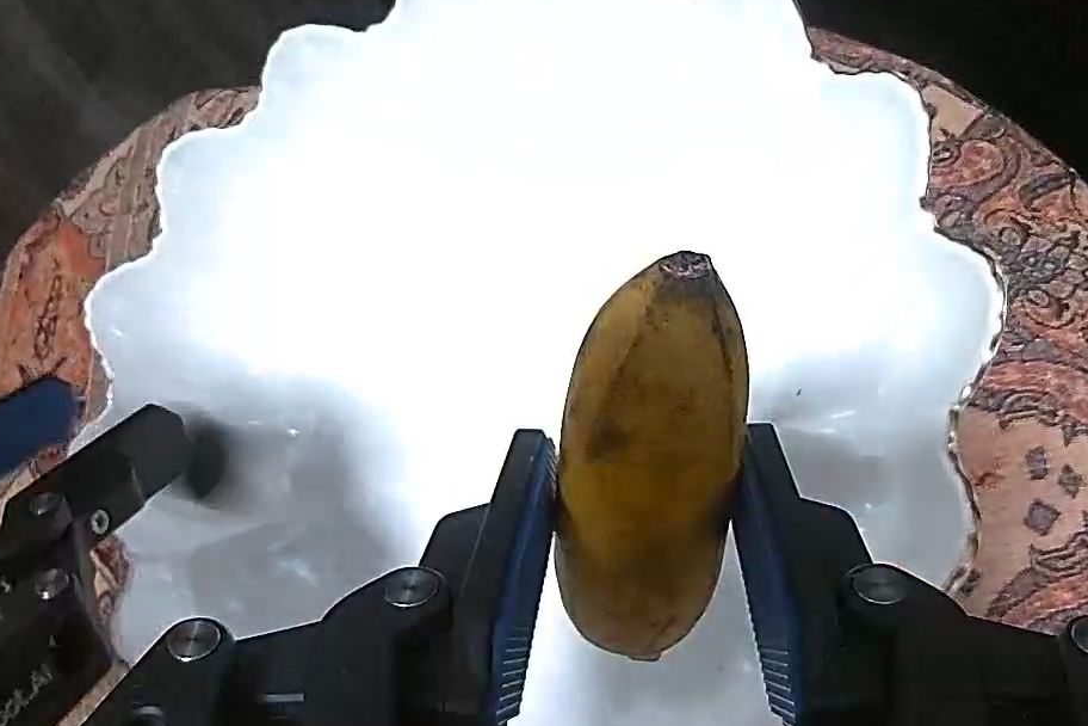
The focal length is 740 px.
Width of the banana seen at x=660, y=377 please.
26 millimeters

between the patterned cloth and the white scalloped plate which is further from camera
the white scalloped plate

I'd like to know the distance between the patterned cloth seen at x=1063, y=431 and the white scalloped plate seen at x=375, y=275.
251 millimeters

